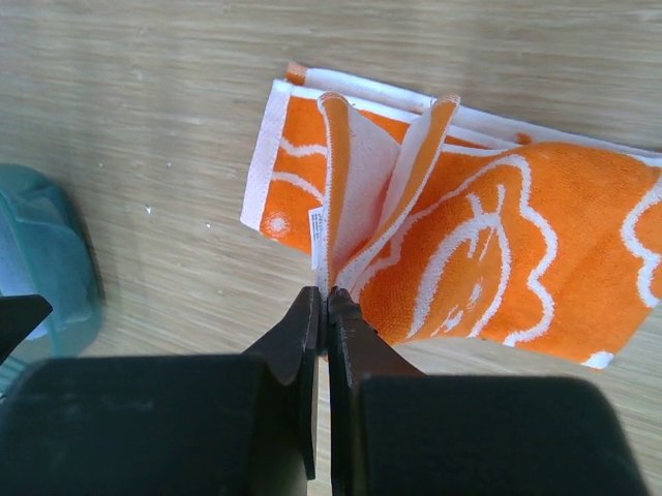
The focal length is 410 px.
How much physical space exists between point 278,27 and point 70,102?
21.9 centimetres

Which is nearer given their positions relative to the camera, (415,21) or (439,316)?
(439,316)

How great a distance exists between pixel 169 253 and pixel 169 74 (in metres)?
0.154

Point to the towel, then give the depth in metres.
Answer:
(486,259), 0.223 metres

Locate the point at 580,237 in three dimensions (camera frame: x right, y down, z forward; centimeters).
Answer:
(13.5, -0.6, 21.8)

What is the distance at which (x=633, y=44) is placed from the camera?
202 millimetres

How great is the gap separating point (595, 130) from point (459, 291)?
117mm

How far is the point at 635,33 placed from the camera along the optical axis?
20.0 centimetres

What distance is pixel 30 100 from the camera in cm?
37.7

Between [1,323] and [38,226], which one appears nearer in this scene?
[1,323]

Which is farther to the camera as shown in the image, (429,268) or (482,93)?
(482,93)

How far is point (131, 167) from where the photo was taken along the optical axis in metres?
0.356

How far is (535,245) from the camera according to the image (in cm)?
22.5

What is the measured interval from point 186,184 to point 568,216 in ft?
0.918

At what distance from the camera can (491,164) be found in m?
0.221

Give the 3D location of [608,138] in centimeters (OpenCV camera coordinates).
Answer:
(15.1, -5.9, 21.8)

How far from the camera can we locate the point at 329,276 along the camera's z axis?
0.137m

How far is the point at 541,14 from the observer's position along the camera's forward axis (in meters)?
0.212
